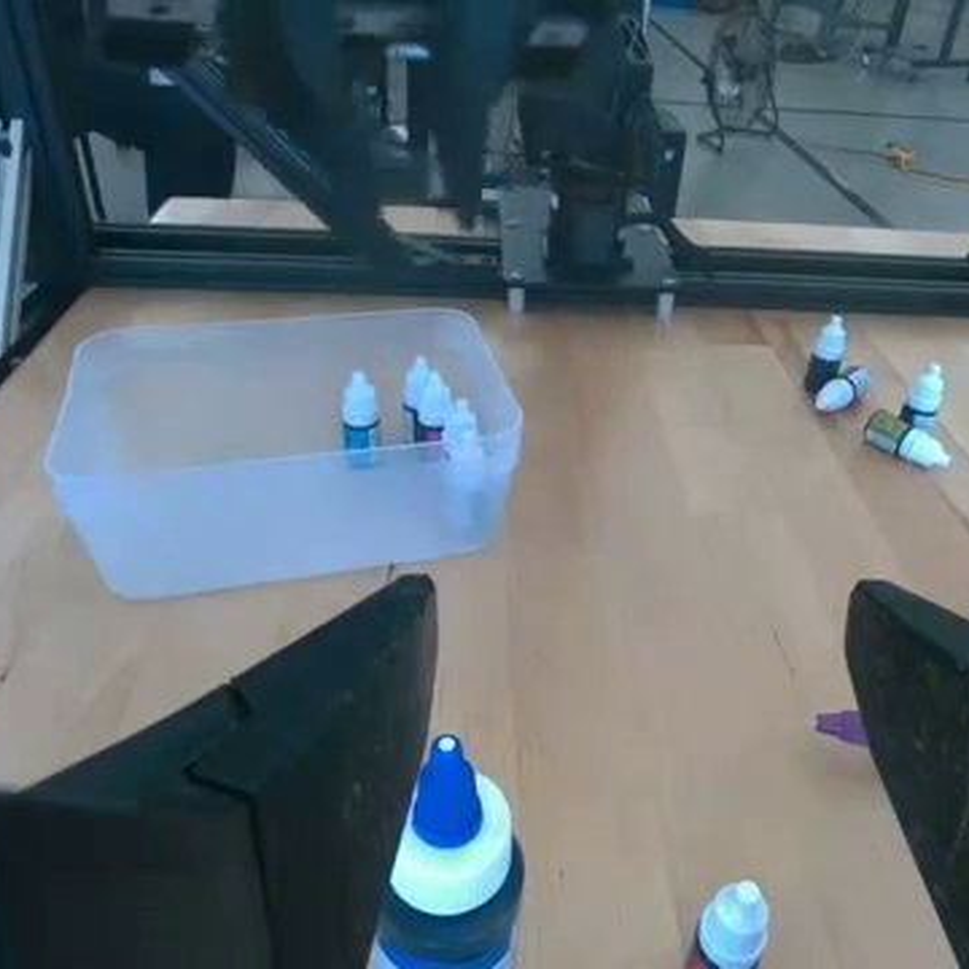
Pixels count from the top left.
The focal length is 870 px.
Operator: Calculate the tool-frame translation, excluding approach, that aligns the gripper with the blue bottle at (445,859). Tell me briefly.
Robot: It's 0.036m left and 0.080m down.
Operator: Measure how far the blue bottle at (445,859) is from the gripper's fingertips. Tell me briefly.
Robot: The blue bottle at (445,859) is 0.098m away.
